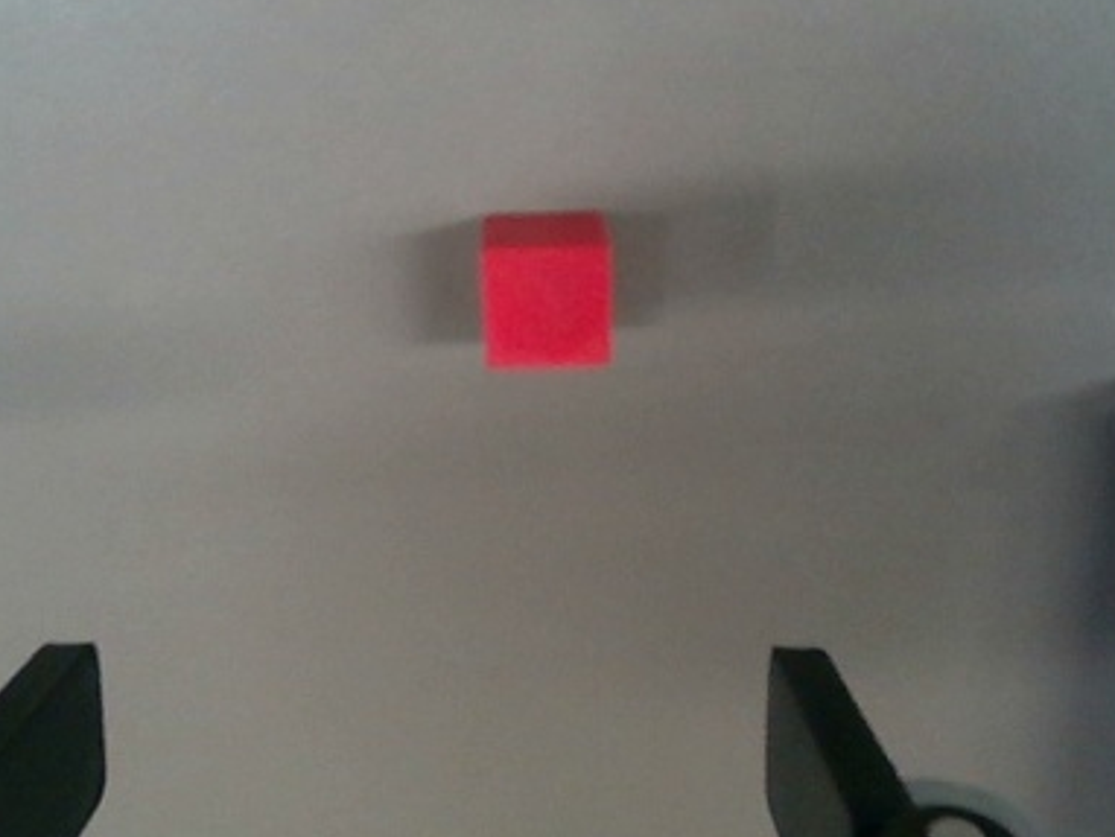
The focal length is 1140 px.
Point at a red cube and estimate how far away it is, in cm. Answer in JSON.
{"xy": [541, 258], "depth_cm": 30.1}
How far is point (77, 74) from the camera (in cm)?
31.6
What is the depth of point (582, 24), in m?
0.314
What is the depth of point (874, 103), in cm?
32.2
